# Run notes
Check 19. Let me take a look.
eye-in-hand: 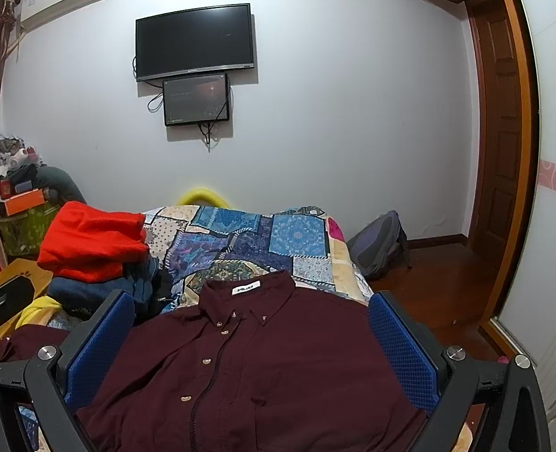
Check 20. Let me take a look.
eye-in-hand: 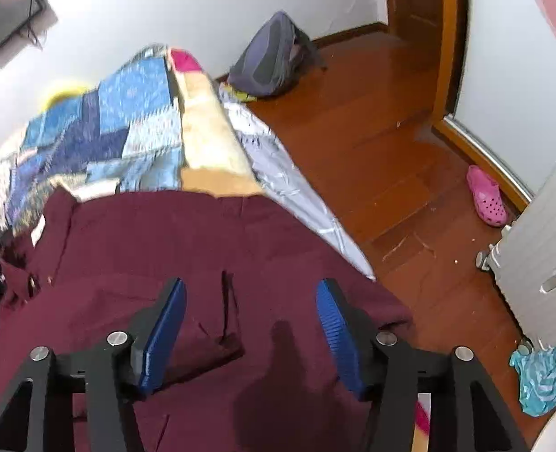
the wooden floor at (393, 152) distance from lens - 3.2 feet
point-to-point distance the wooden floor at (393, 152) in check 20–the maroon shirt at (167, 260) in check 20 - 3.2 feet
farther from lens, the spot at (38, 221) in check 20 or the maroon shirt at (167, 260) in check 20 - the spot at (38, 221) in check 20
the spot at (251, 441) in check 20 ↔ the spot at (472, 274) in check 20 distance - 2.7 feet
